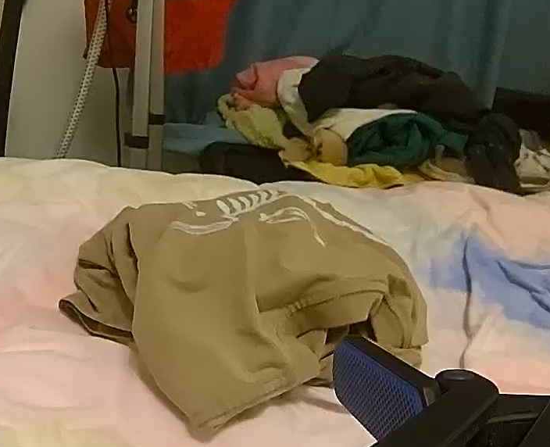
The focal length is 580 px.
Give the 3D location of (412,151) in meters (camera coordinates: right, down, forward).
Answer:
(0.308, -0.152, 1.267)

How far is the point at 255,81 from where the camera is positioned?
1.454 m

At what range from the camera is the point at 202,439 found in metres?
0.288

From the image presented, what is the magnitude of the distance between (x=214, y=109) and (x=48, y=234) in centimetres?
121.9

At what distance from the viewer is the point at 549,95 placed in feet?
5.996

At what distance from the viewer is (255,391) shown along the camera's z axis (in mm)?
305

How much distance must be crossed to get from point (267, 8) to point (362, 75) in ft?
1.529

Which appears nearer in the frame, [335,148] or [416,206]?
[416,206]

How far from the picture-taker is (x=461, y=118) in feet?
4.458

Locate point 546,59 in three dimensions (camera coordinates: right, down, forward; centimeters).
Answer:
(94.6, -52.7, 178.5)

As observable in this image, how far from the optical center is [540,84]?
1811 millimetres

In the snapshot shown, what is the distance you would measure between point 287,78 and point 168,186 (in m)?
0.860

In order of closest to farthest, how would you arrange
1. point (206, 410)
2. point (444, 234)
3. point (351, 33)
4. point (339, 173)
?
point (206, 410) → point (444, 234) → point (339, 173) → point (351, 33)

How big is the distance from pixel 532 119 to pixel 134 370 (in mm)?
1802

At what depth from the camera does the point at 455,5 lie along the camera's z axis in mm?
1676

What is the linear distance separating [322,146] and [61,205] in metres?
0.859

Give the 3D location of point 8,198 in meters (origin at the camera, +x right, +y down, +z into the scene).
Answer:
(-0.245, -0.023, 0.504)

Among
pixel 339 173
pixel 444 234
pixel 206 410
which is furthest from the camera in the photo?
pixel 339 173

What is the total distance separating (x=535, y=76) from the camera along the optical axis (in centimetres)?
180.1

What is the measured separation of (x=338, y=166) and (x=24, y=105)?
1049mm

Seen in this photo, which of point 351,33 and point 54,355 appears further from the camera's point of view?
point 351,33

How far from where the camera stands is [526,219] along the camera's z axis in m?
0.630

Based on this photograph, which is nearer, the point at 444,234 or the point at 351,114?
the point at 444,234
